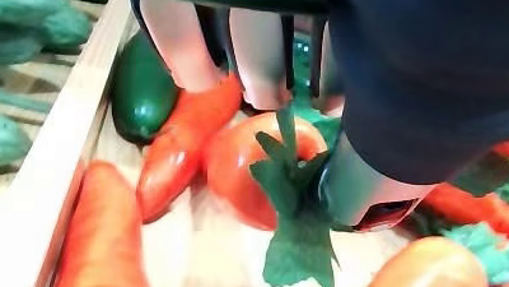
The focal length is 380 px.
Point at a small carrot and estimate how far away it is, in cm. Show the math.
Location: (173, 158)
Opposite edges: (161, 130), (202, 156)
Size in pixels = √((202 − 161)² + (156 − 130)²) = 49 px
Real size ≈ 2.7 cm
Depth = focal length × real size ÷ size in pixels = 380 × 2.7 ÷ 49 = 20.9 cm
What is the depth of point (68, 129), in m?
0.153
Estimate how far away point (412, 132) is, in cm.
7.5
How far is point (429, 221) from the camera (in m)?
0.270
